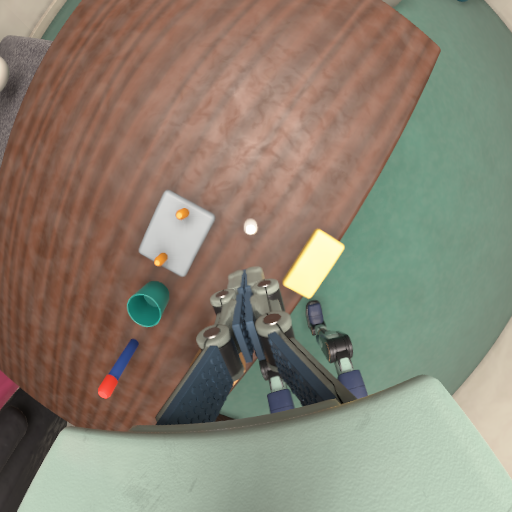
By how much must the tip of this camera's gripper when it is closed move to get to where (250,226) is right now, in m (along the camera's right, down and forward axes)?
(-0.005, -0.075, 0.254)

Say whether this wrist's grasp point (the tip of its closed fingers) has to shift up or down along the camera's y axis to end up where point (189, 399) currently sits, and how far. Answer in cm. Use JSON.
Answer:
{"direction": "down", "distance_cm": 2.4}

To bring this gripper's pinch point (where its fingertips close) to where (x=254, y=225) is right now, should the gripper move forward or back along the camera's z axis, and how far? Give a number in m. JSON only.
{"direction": "forward", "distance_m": 0.256}

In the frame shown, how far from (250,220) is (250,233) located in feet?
0.097

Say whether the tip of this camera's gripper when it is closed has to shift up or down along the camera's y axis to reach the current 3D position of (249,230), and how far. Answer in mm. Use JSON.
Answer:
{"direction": "up", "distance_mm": 69}

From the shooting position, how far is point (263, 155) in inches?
16.94

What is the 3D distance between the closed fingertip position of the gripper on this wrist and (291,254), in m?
0.327

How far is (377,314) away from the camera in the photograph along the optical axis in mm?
1388

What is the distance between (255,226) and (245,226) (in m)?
0.017

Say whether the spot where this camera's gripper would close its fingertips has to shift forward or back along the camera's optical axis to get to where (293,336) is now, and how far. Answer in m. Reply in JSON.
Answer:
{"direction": "back", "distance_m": 0.062}

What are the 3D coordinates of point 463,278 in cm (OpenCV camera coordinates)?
(146.2, 15.9, 134.9)

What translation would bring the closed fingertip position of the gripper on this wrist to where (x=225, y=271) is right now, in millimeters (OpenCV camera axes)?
(-55, 5, 324)

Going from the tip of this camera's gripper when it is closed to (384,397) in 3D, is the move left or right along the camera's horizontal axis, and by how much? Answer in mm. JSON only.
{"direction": "right", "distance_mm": 28}

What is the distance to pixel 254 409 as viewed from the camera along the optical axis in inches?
62.72

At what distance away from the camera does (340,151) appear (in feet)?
1.410

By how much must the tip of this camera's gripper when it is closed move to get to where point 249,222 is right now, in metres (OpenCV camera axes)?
(-0.006, -0.083, 0.260)

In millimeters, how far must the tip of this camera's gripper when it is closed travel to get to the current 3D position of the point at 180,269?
332

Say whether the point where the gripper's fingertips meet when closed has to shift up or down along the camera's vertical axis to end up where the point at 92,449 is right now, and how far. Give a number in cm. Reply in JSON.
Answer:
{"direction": "down", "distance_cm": 1.7}

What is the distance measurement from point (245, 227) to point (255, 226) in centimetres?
1.7

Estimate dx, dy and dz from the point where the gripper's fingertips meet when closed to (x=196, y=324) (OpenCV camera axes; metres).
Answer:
(-0.125, 0.124, 0.357)
